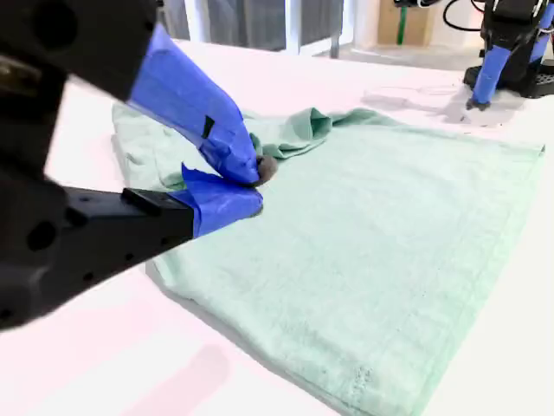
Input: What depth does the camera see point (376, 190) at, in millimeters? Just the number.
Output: 238
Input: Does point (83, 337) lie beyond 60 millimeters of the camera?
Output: Yes.
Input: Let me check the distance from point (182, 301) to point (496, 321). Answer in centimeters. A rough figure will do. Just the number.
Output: 13
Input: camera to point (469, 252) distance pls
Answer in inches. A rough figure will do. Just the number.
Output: 7
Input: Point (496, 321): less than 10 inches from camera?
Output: Yes.
